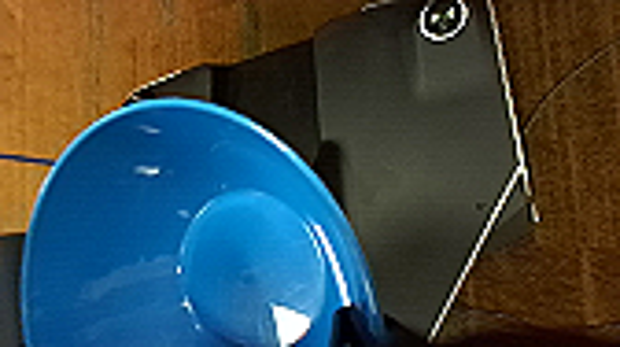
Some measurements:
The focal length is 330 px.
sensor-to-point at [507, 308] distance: 0.64 m
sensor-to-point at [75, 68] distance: 1.17 m
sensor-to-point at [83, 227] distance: 0.16 m
